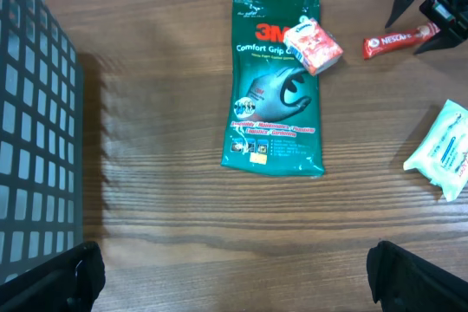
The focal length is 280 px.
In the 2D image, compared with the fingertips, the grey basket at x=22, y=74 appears higher.
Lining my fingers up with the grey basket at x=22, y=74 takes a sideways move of 20.6 centimetres to the left.
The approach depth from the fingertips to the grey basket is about 20.0 centimetres.
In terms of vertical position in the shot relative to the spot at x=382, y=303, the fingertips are further up.
